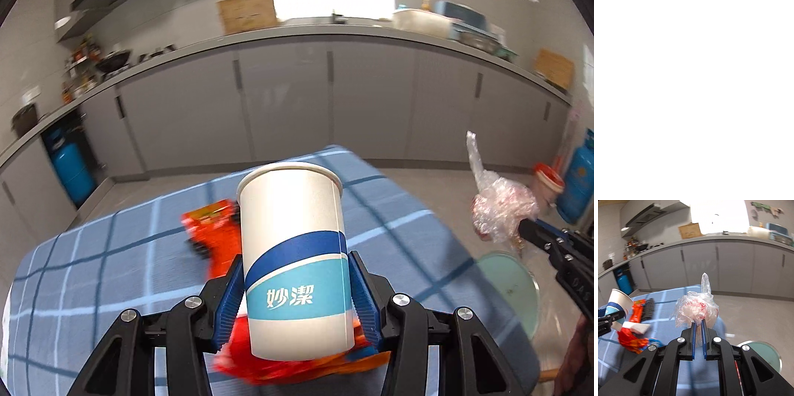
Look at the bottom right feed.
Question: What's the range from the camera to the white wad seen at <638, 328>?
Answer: 24.4 centimetres.

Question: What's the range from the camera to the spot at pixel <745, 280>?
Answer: 99.1 centimetres.

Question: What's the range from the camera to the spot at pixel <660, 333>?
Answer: 25.3 centimetres.

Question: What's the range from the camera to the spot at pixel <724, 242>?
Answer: 84.2 centimetres.

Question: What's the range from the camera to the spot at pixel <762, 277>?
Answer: 88.6 centimetres.

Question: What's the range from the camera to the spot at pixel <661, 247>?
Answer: 109.7 centimetres.

